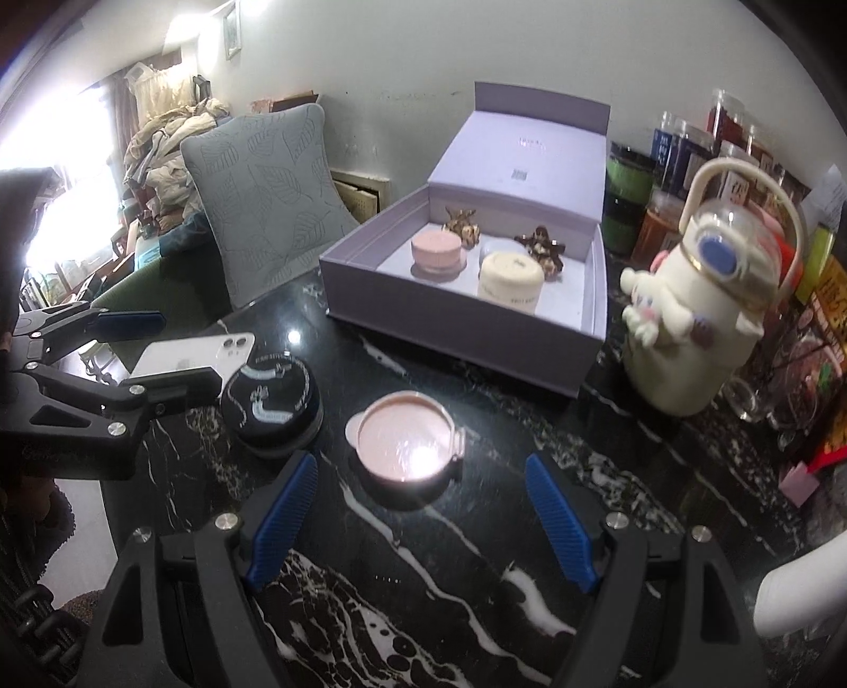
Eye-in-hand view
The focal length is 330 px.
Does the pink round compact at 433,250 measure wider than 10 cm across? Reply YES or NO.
NO
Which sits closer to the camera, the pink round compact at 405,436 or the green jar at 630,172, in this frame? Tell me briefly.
Going with the pink round compact.
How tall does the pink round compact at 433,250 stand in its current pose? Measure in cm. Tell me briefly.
It's 4 cm tall.
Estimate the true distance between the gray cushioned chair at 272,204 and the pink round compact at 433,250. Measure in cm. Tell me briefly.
Around 67 cm, point to point.
